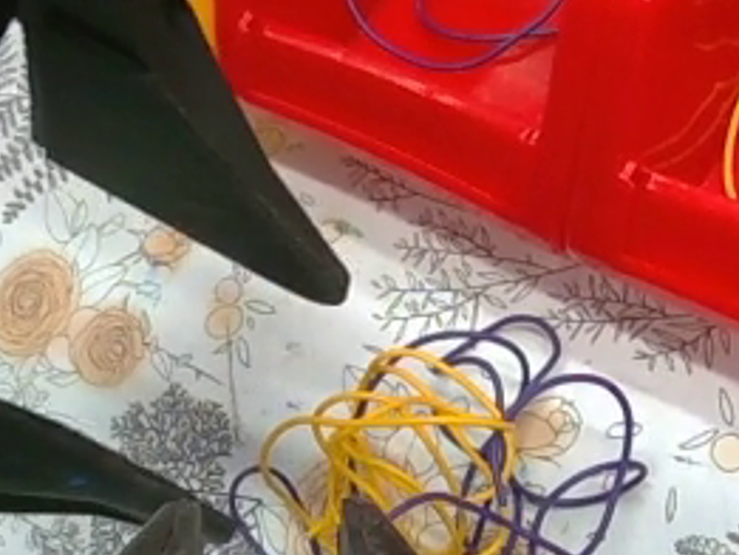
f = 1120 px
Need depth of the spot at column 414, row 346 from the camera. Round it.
31 centimetres
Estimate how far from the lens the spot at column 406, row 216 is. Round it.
33 centimetres
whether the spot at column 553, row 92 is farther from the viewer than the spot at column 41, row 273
no
